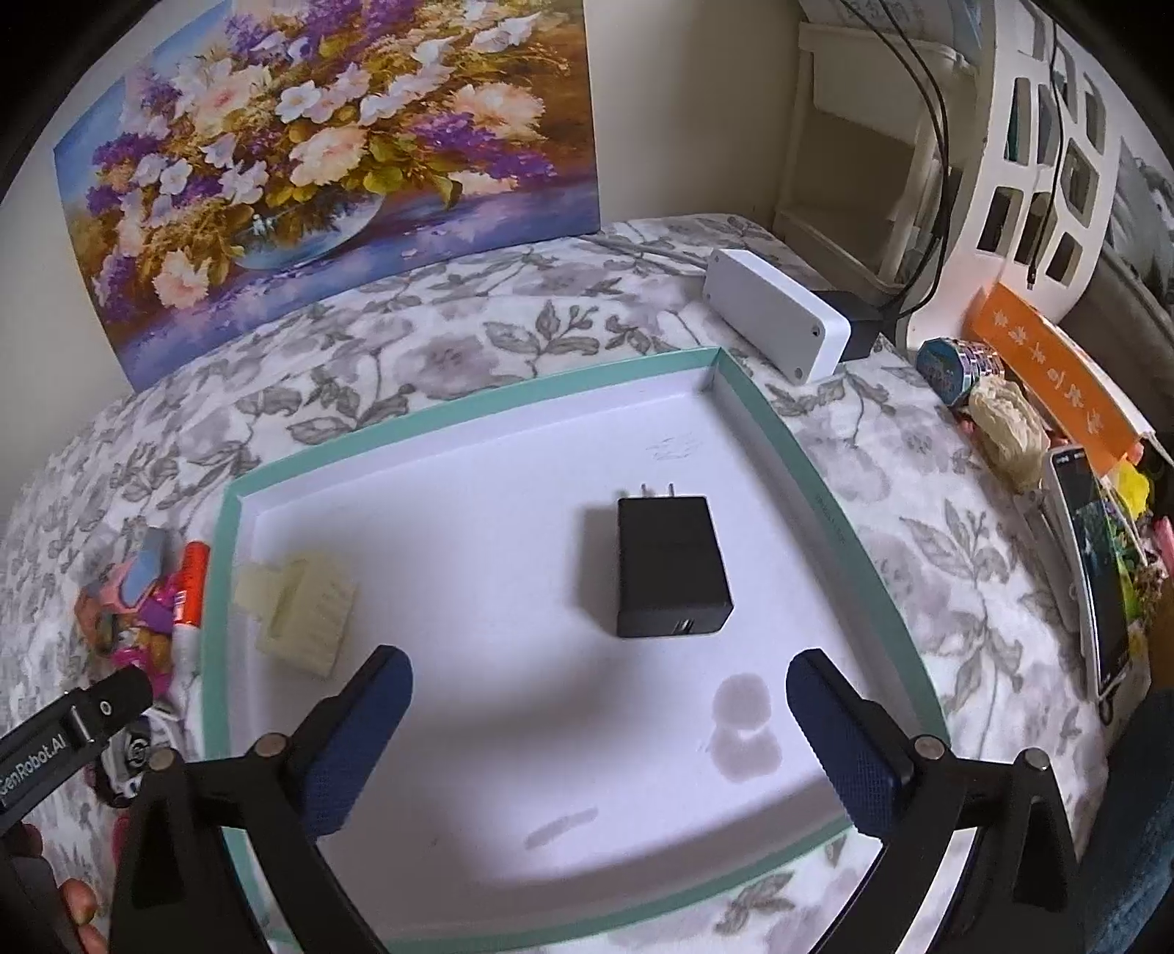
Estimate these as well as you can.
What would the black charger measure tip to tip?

5.7 centimeters

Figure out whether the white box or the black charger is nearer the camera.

The black charger

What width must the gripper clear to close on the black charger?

3.9 centimeters

